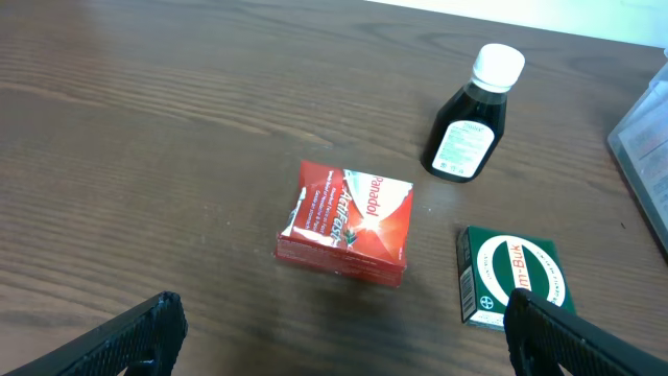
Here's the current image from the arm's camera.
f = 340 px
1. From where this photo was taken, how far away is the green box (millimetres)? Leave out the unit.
214
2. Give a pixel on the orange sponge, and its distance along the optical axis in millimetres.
Orange sponge not visible.
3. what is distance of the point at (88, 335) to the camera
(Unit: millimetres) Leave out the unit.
65
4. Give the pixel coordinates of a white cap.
(498, 68)
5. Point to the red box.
(350, 221)
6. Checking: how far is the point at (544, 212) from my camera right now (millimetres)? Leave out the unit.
286
